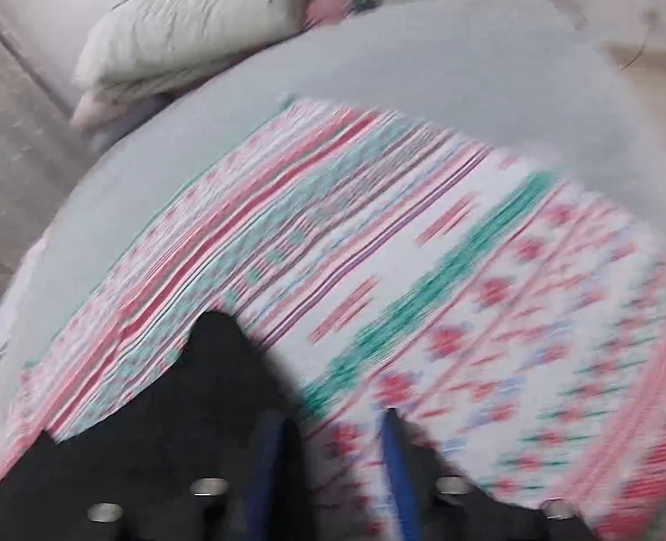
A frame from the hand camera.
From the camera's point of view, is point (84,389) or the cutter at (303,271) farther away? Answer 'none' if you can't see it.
none
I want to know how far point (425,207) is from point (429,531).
Around 16.5 centimeters.
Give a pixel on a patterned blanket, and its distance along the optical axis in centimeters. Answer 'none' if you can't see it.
(448,268), 16.3 centimeters
